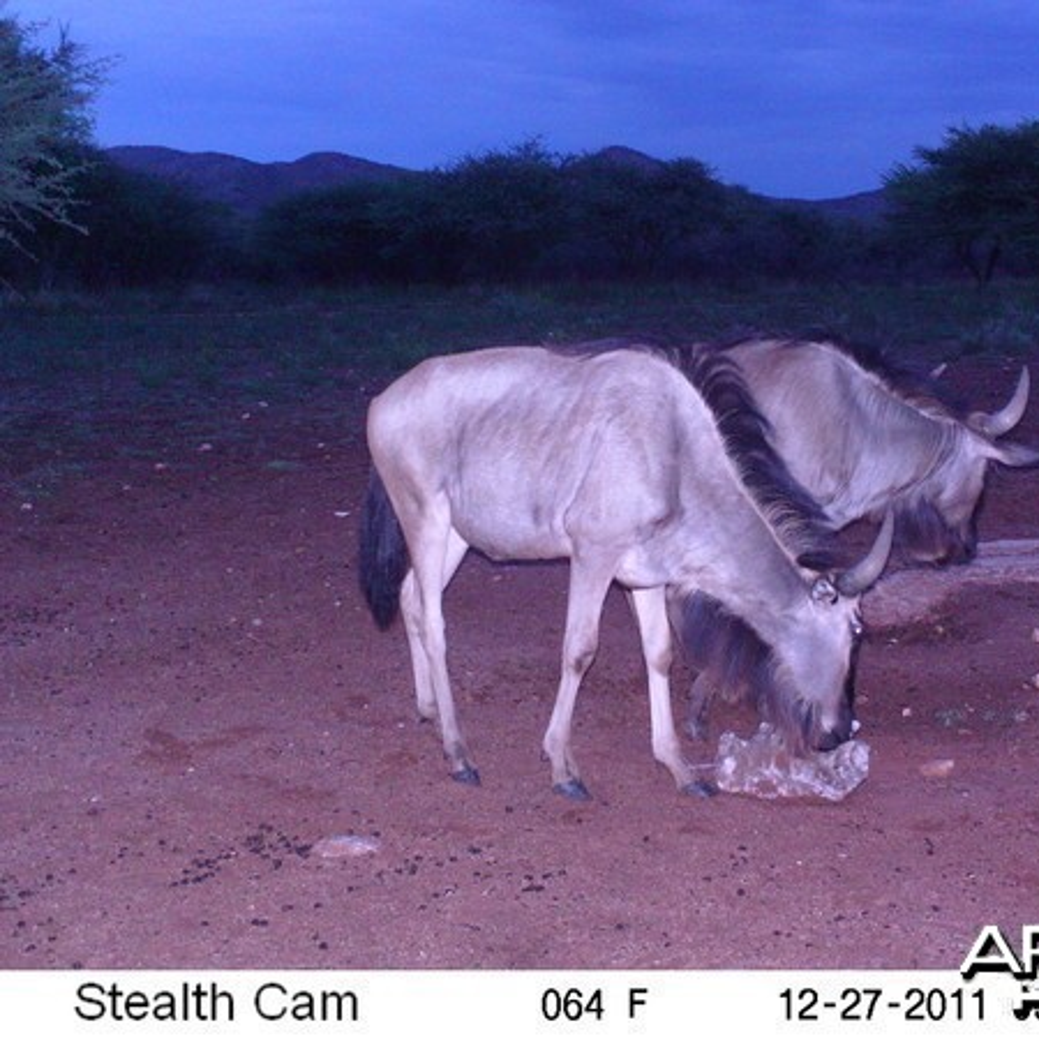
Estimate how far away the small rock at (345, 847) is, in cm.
525.4
